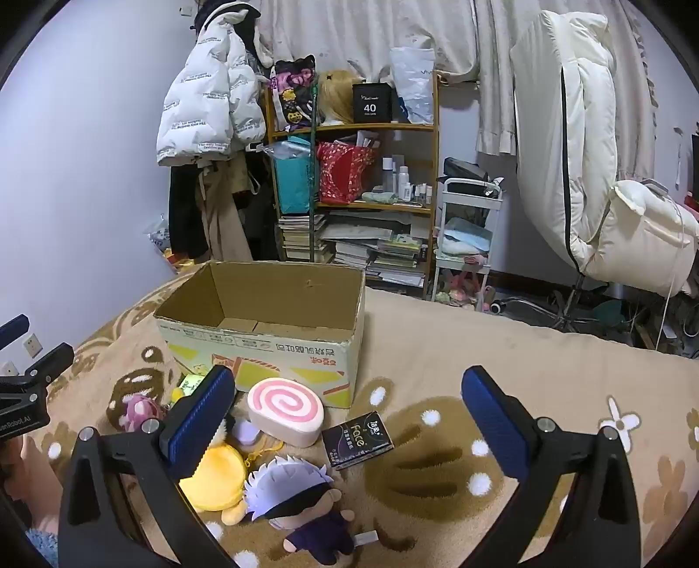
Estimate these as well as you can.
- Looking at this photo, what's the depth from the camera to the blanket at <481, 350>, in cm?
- 36.6 centimeters.
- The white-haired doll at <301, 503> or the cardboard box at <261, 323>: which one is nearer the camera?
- The white-haired doll is nearer the lens.
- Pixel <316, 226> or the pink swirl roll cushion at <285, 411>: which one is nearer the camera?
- Pretty sure it's the pink swirl roll cushion at <285, 411>.
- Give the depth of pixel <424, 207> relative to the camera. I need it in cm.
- Maybe 98.4 centimeters.
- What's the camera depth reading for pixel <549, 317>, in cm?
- It's roughly 90.3 centimeters from the lens.
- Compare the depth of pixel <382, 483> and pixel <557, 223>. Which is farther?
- Looks like pixel <557, 223>.
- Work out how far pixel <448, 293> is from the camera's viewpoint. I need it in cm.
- Around 105.5 centimeters.
